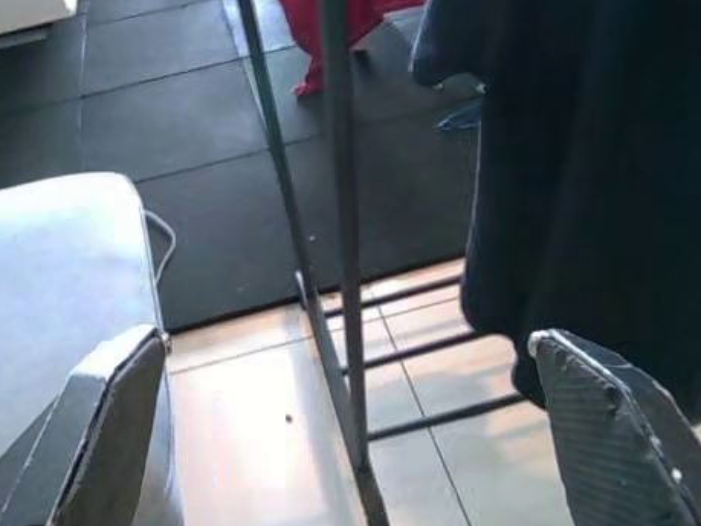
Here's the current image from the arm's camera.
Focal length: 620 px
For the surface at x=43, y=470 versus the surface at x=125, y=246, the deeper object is the surface at x=125, y=246.
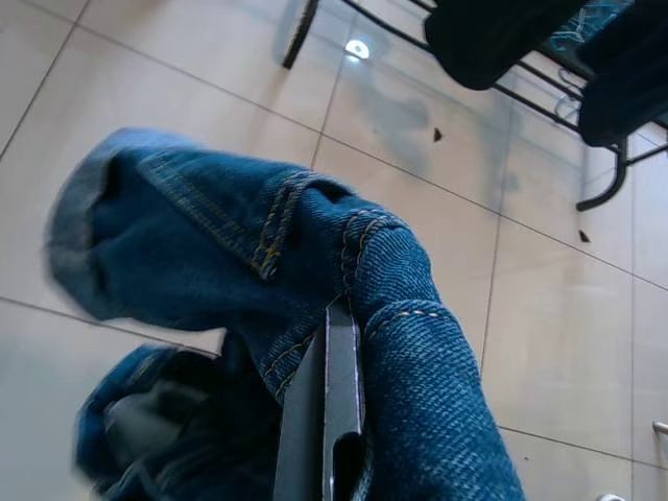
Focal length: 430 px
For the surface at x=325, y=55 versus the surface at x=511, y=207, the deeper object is the surface at x=511, y=207.
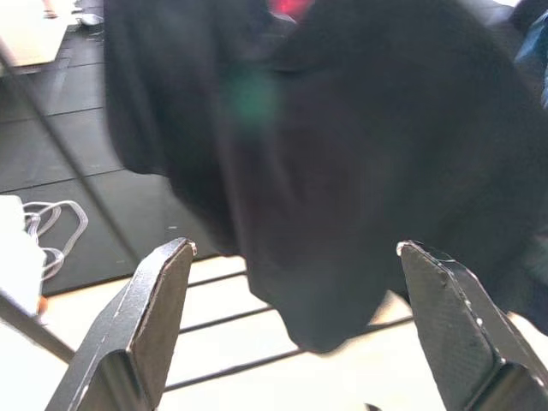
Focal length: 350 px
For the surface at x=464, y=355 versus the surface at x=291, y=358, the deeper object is the surface at x=291, y=358.
